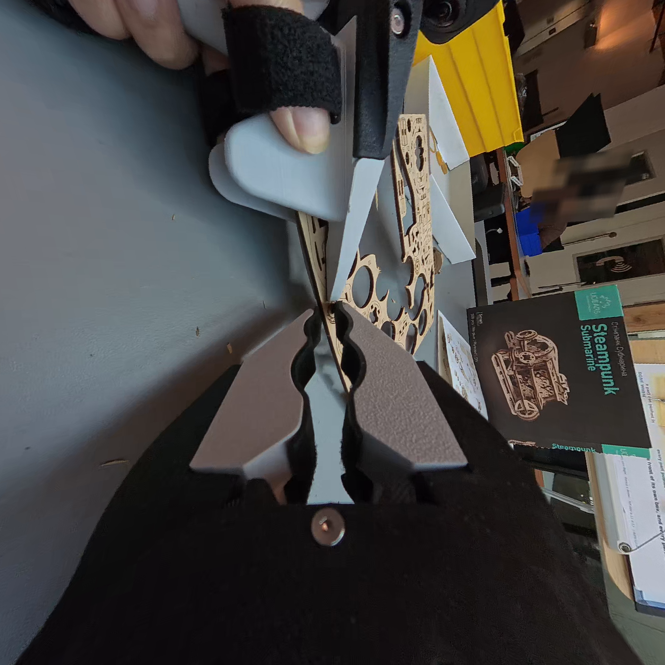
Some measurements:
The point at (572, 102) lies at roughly 477.1 centimetres from the camera.
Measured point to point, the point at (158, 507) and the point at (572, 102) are 742.3 centimetres apart.
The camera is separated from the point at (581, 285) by 373.0 centimetres.
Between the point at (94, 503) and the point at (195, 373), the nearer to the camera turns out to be the point at (94, 503).
